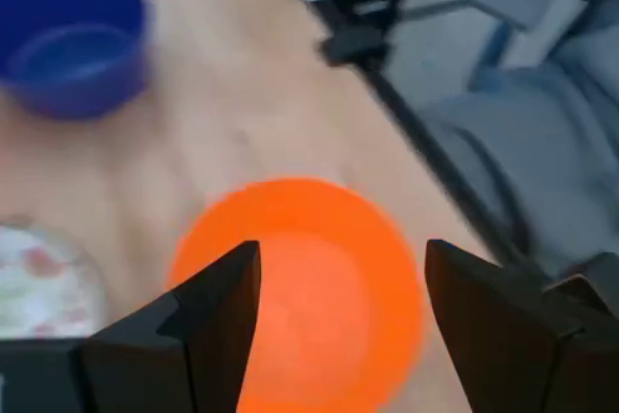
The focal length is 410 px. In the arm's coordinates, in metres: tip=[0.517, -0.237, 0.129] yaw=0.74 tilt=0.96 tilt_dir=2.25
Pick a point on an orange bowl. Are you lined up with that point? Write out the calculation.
Orange bowl: pixel (335, 348)
Going straight down, the gripper lands at: (312, 359)
Gap right in the image ≈ 0.012 m
Gap up in the image ≈ 0.005 m
Image right, in the arm's axes = (cos(yaw), sin(yaw)) = (cos(0.74), sin(0.74)) = (0.738, 0.674)
Image up, in the arm's axes = (-sin(yaw), cos(yaw)) = (-0.674, 0.738)
Move = gap right × image right + gap up × image up = 0.012 × (0.738, 0.674) + 0.005 × (-0.674, 0.738) = (0.005, 0.012) m
Target = tip + move = (0.517, -0.237) + (0.005, 0.012) = (0.522, -0.225) m
Length of the move = √(0.005² + 0.012²) = 0.013 m
Lined up (within 0.02 m)? 0.013 < 0.02, so yes
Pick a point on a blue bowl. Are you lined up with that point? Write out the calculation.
Blue bowl: pixel (50, 32)
Going straight down, the gripper lands at: (312, 359)
Gap right in the image ≈ -0.187 m
Gap up in the image ≈ 0.207 m
Image right, in the arm's axes = (cos(yaw), sin(yaw)) = (cos(0.74), sin(0.74)) = (0.738, 0.674)
Image up, in the arm's axes = (-sin(yaw), cos(yaw)) = (-0.674, 0.738)
Move = gap right × image right + gap up × image up = -0.187 × (0.738, 0.674) + 0.207 × (-0.674, 0.738) = (-0.278, 0.027) m
Target = tip + move = (0.517, -0.237) + (-0.278, 0.027) = (0.239, -0.210) m
Length of the move = √((-0.278)² + 0.027²) = 0.279 m
Lined up (within 0.02 m)? 0.279 ≥ 0.02, so no
